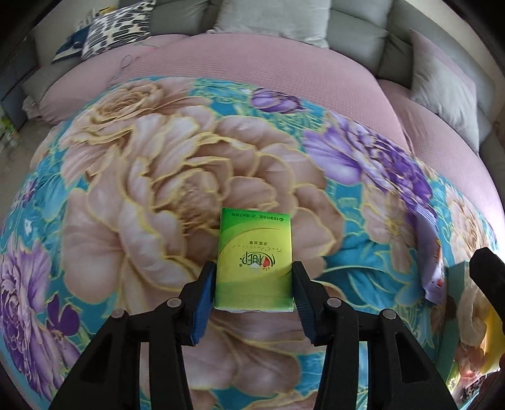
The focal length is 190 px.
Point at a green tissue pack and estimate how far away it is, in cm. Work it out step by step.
Position in the image: (253, 279)
Endpoints: (217, 258), (291, 264)
Apparent span = sqrt((291 - 217)^2 + (264 - 258)^2) = 74 px
True span ≈ 4.3 cm
Distance from the camera = focal length * true span / apparent span = 190 * 4.3 / 74 = 11.0 cm
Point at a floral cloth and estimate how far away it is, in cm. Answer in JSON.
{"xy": [113, 221], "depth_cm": 13.3}
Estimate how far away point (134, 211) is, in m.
0.139
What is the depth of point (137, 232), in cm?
13.3
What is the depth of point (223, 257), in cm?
10.8
